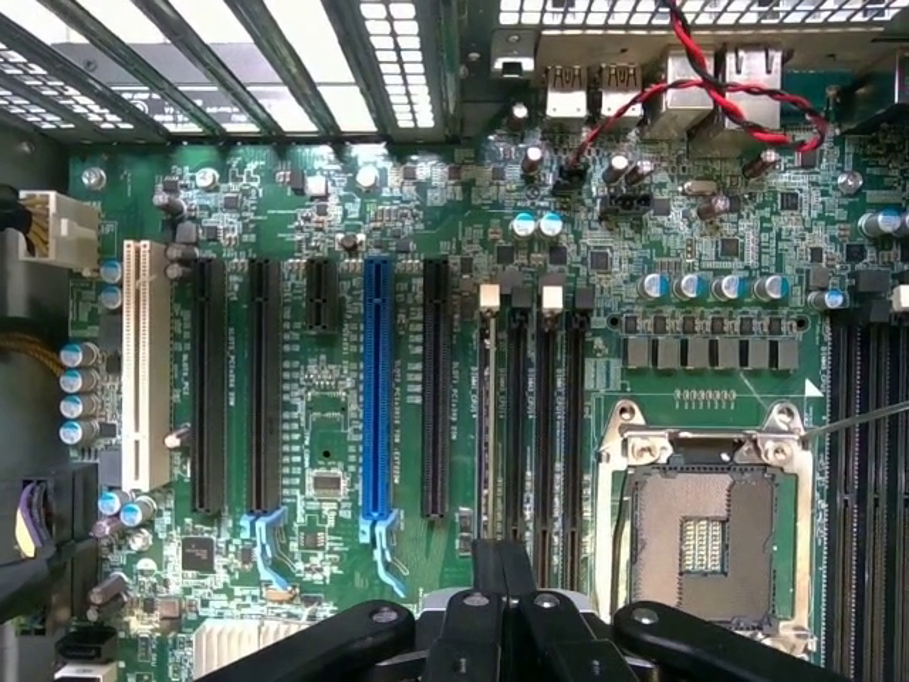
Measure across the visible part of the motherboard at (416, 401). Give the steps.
Actual span ≈ 27.1 cm
Opposite edges: (65, 413), (830, 388)
Span in the image = √((830 - 65)² + (413 - 388)²) = 765 px
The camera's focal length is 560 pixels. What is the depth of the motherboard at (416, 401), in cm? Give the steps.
Depth = focal length · actual span / span in the image = 560 · 27.1 / 765 = 19.8 cm
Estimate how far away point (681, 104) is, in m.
0.170
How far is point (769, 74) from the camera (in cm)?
16.6
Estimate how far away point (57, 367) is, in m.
0.200
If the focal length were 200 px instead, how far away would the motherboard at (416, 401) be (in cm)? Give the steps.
Depth = focal length · actual span / span in the image = 200 · 27.1 / 765 = 7.1 cm
